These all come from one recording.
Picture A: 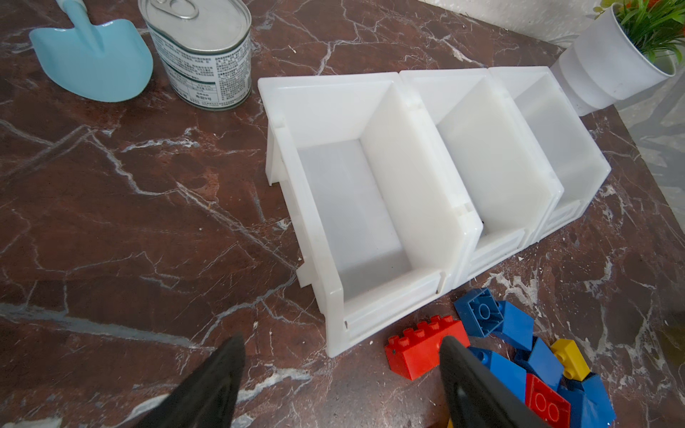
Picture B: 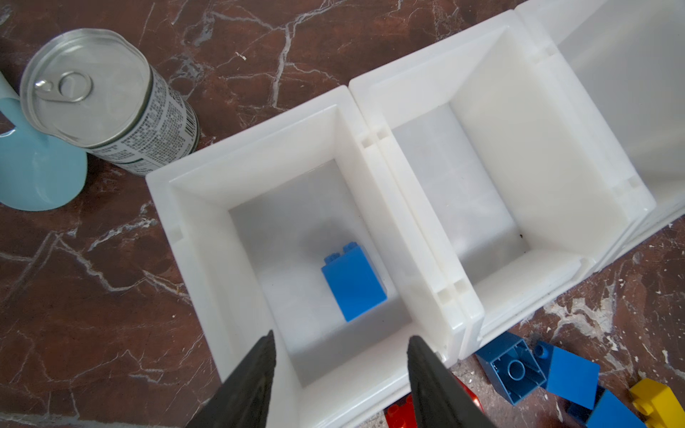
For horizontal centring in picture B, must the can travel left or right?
Right.

